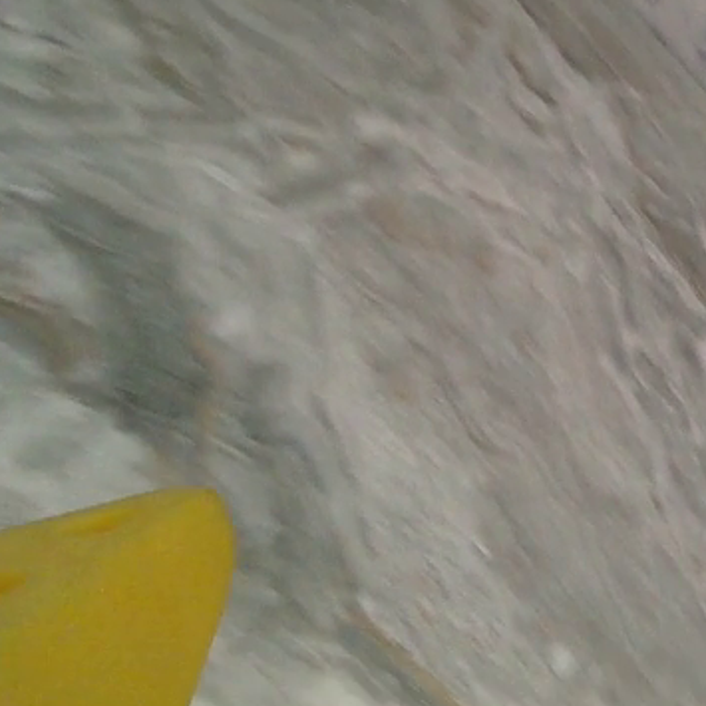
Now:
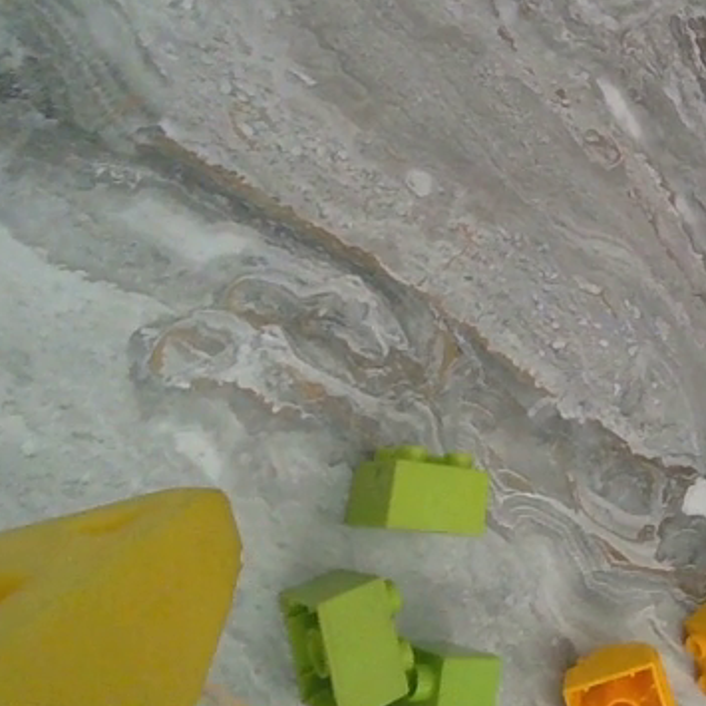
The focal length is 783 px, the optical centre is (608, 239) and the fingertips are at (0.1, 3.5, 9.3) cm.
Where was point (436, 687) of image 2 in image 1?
out of view
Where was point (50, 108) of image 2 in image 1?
[280, 583]
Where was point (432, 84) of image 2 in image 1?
[587, 554]
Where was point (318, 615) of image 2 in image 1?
out of view
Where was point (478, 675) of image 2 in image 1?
out of view
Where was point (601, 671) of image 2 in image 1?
out of view
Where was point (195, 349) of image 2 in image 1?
out of view
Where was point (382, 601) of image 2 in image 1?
out of view
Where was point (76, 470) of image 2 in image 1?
out of view
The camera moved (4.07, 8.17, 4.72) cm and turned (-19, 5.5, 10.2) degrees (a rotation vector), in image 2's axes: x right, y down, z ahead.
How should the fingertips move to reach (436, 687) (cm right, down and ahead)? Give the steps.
In image 1: out of view, so can't triangulate
Estimated depth ~ 21.8 cm
Right of the camera = (x - centre x) * depth / focal length = (436 - 608) * 21.8 / 783 = -4.8 cm
Down from the camera = (y - centre y) * depth / focal length = (687 - 239) * 21.8 / 783 = 12.5 cm
From the fingertips = (right, down, depth) - fingertips = (-4.8, 12.5, 21.8) - (0.1, 3.5, 9.3) = (-4.9, 9.0, 12.5) cm
If I closed now, would that point be between the fingertips? no
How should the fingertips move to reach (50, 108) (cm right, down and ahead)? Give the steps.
In image 1: (280, 583)
Lens distortion: small
Without the rotation = (280, 583) rotated by (19, -5.5, -10.2) degrees = (265, 367)
Shift in y = 367 - 108 = 259 px
Pixels from centre = 367 - 239 = 128 px
Depth = (focal length * move down - pixels from centre * move ahead) / shift = (783 * 8.17 - 128 * 4.72) / 259 = (6397.11 - 604.16) / 259 = 5792.95 / 259 = 22.4 cm
Right of the camera ~ -16.2 cm
Down from the camera ~ -3.8 cm
From the fingertips = (right, down, depth) - fingertips = (-16.2, -3.8, 22.4) - (0.1, 3.5, 9.3) = (-16.3, -7.3, 13.1) cm
If I closed now, would that point be between the fingertips? no
